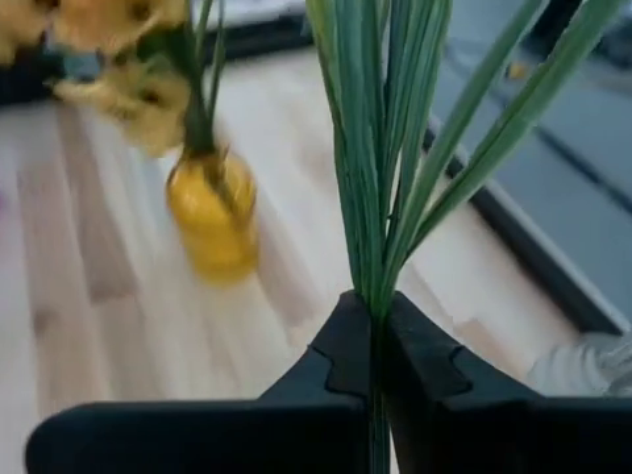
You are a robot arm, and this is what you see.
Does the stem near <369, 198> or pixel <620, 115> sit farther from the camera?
Pixel <620, 115>.
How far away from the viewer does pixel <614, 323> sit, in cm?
Around 33.6 cm.
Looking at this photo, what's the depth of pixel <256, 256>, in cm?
Around 36.6 cm.
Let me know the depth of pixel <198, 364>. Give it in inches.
Around 12.7 in.
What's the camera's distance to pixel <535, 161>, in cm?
Around 177.8 cm.
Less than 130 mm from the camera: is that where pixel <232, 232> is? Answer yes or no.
No.
